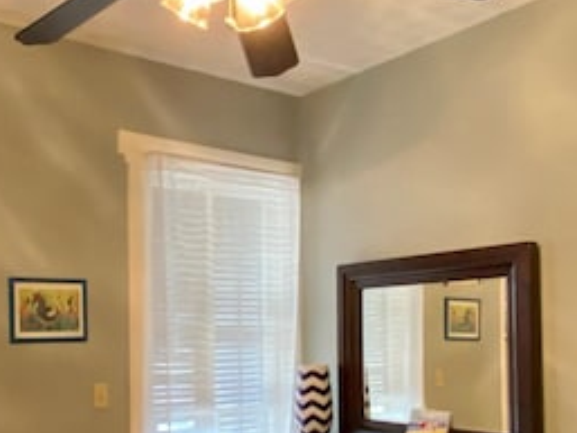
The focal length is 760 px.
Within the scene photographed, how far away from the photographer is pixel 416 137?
347 centimetres

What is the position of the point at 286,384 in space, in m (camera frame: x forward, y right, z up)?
(3.73, -0.01, -0.84)

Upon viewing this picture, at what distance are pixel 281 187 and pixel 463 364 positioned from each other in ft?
4.34

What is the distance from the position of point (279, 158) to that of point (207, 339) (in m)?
1.04

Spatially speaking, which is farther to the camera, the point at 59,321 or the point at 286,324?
the point at 286,324

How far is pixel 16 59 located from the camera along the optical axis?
312 centimetres

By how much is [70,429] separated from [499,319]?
5.83 feet

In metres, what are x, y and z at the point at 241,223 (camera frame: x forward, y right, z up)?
(3.71, -0.23, -0.04)

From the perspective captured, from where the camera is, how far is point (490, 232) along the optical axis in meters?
3.12

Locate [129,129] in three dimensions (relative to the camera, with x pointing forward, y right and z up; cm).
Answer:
(341, -71, 37)

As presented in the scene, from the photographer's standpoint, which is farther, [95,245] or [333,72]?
[333,72]

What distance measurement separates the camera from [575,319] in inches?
111

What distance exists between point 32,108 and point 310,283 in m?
1.58

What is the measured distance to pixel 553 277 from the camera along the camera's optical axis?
2902 millimetres

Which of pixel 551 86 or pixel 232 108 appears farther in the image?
pixel 232 108

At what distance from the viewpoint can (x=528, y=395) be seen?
9.37ft

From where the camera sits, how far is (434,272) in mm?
3262

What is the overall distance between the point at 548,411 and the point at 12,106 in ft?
7.81

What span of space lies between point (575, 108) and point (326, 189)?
1277mm

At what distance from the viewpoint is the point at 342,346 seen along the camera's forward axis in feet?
11.8

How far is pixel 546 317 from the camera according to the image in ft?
9.52
